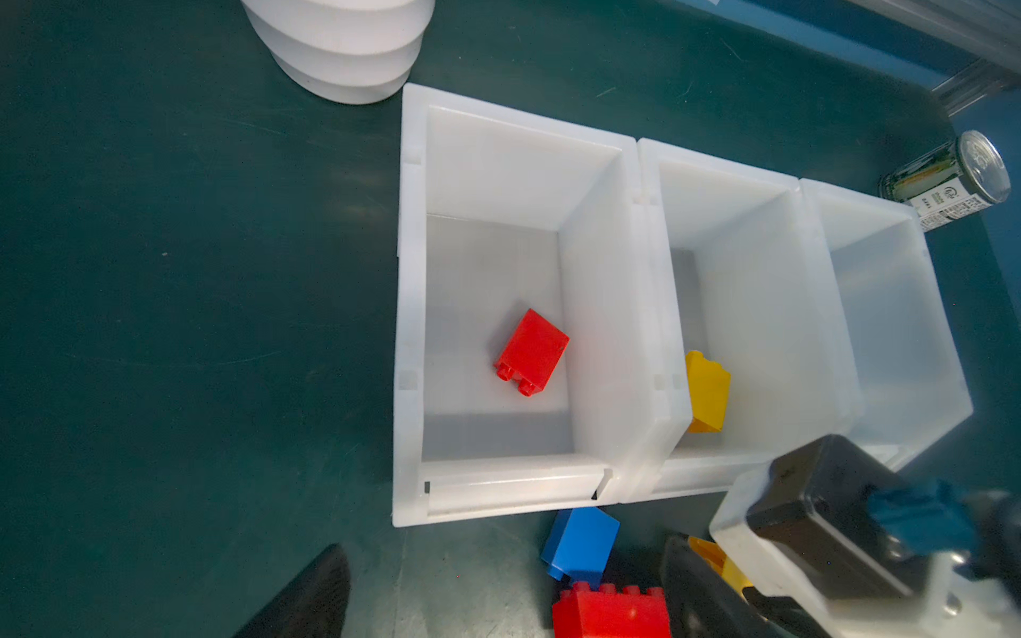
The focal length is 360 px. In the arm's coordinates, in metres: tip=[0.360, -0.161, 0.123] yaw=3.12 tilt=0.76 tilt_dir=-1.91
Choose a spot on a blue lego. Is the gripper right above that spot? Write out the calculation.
Blue lego: pixel (583, 535)
Where the gripper would land: (452, 509)
Offset right in the image: about 0.079 m
Offset up in the image: about -0.019 m
Image right, in the arm's axes = (cos(yaw), sin(yaw)) = (cos(3.12), sin(3.12)) = (-1.000, 0.022)
Image up, in the arm's axes = (-sin(yaw), cos(yaw)) = (-0.022, -1.000)
Move = offset right * image right + offset up * image up = 0.079 * (-1.000, 0.022) + (-0.019) * (-0.022, -1.000) = (-0.079, 0.021) m
Target = tip + move = (0.360, -0.161) + (-0.079, 0.021) = (0.281, -0.140) m
Length of the move = sqrt((-0.079)^2 + 0.021^2) = 0.082 m
Lined up (within 0.02 m)? 0.082 >= 0.02, so no
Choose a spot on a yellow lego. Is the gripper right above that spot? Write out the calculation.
Yellow lego: pixel (707, 375)
Where the gripper would land: (452, 509)
Offset right in the image: about 0.162 m
Offset up in the image: about 0.067 m
Image right, in the arm's axes = (cos(yaw), sin(yaw)) = (cos(3.12), sin(3.12)) = (-1.000, 0.022)
Image up, in the arm's axes = (-sin(yaw), cos(yaw)) = (-0.022, -1.000)
Move = offset right * image right + offset up * image up = 0.162 * (-1.000, 0.022) + 0.067 * (-0.022, -1.000) = (-0.163, -0.063) m
Target = tip + move = (0.360, -0.161) + (-0.163, -0.063) = (0.197, -0.224) m
Length of the move = sqrt((-0.163)^2 + (-0.063)^2) = 0.175 m
Lined up (within 0.02 m)? 0.175 >= 0.02, so no
